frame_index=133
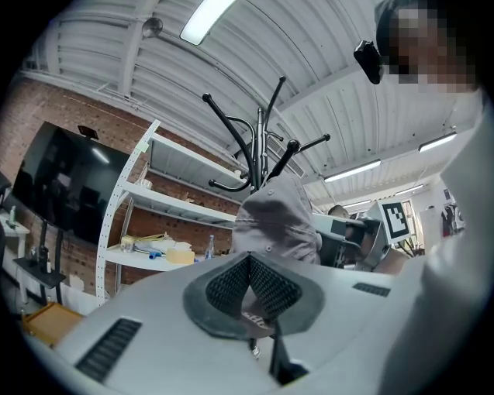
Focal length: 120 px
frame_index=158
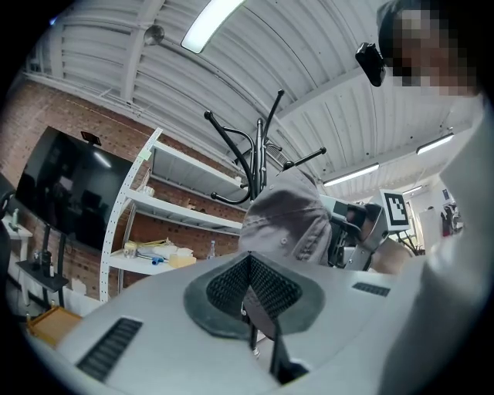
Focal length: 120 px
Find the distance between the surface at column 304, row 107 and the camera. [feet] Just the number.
3.7
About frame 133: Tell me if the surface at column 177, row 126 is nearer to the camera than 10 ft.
Yes.
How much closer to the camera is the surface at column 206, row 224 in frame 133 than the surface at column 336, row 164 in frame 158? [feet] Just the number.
2.4
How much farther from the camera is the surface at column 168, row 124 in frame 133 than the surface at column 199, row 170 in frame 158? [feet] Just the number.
0.8
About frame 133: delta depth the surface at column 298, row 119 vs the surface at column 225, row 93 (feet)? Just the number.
0.9
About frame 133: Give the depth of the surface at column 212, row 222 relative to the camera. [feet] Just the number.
4.8
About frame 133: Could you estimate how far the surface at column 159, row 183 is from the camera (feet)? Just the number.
3.9
